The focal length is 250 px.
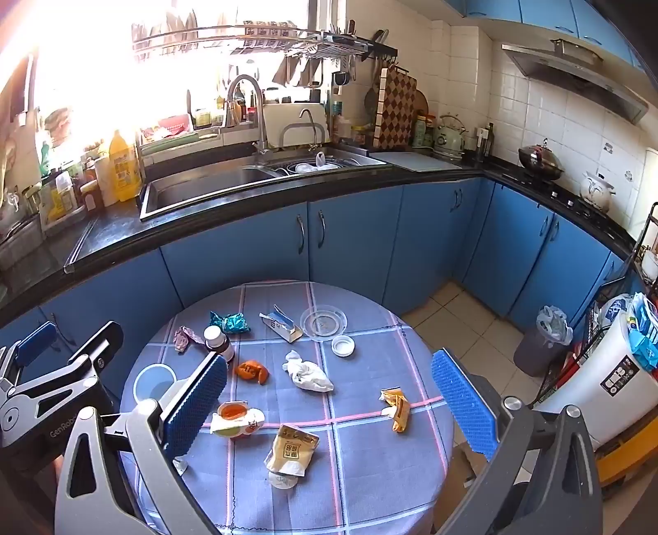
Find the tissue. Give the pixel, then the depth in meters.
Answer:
(308,374), 0.369 meters

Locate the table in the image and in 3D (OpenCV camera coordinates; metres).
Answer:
(288, 494), at (-0.053, 0.280, 0.236)

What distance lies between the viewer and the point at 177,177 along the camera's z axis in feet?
2.421

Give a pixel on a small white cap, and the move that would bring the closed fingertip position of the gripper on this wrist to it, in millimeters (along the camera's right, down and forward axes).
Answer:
[343, 345], offset (24, 81, 304)

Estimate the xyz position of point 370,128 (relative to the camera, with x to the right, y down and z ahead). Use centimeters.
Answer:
(20.0, -73.0, 105.6)

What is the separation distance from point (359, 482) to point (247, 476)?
150mm

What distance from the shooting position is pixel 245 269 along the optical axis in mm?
597

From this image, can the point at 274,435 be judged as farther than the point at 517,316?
No

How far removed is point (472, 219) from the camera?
1.254m

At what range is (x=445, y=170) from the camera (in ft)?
2.874

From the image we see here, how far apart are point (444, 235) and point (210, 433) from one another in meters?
1.179

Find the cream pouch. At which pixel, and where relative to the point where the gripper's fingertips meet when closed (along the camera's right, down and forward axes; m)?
(290, 450), offset (-0.052, 0.188, 0.141)

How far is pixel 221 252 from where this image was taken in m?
0.534

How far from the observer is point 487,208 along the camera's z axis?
114.9 centimetres

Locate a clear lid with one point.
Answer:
(323, 322)

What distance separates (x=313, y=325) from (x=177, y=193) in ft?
2.295

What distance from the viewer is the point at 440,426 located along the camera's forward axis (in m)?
0.312

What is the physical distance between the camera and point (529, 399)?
2.768 feet

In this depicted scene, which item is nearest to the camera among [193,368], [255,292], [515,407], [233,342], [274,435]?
[515,407]

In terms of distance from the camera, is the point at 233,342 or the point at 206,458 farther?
the point at 233,342

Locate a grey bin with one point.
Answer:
(543, 345)

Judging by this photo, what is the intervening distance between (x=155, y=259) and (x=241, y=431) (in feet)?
1.256

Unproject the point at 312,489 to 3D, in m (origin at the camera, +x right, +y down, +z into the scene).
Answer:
(-0.022, 0.276, 0.245)
